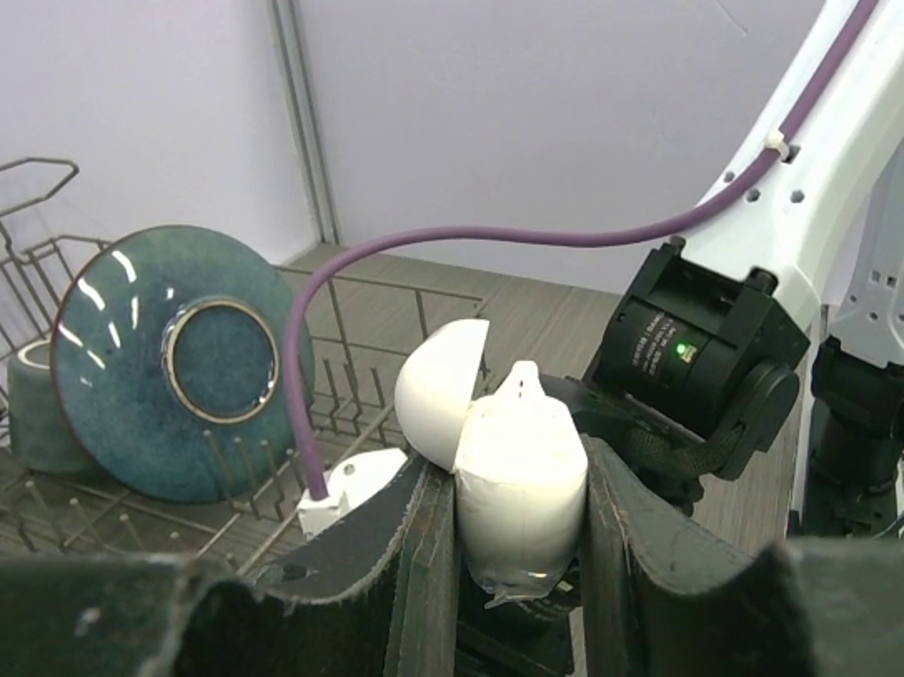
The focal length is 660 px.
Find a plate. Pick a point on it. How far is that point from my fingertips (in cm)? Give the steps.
Where the fingertips would meet: pixel (519, 448), depth ≈ 14.9 cm
Plate: pixel (172, 318), depth ≈ 45.1 cm
Forward = object depth - fingertip depth = 45.1 - 14.9 = 30.2 cm
Right of the fingertips ≈ -24.9 cm
Down from the fingertips ≈ -5.3 cm
Distance = √(forward² + right² + down²) = √(30.2² + (-24.9)² + (-5.3)²) = 39.5 cm
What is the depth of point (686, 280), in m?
0.291
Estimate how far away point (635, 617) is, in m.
0.063
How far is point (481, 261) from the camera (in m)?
0.934
